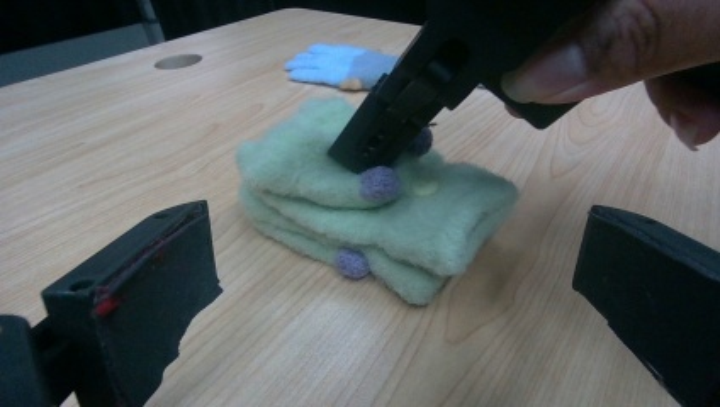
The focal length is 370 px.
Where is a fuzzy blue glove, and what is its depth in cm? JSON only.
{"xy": [345, 66], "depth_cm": 33.4}
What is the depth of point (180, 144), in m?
0.258
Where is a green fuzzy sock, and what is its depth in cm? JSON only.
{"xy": [408, 234], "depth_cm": 13.9}
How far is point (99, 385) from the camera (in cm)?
5.1
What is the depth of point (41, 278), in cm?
16.8
